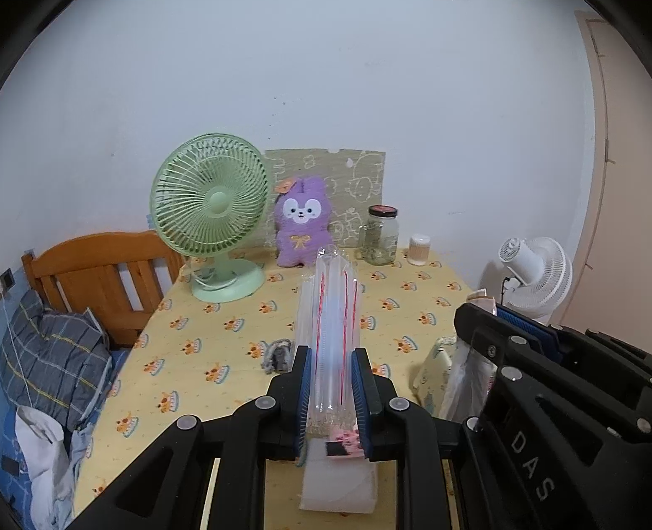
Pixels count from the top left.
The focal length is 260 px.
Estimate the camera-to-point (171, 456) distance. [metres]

Roughly 0.047 m

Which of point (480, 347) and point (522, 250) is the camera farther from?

Point (522, 250)

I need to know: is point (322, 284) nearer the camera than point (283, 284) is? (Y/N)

Y

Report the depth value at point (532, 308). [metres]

Roughly 0.606 m

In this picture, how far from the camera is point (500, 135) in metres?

Roughly 0.617 m

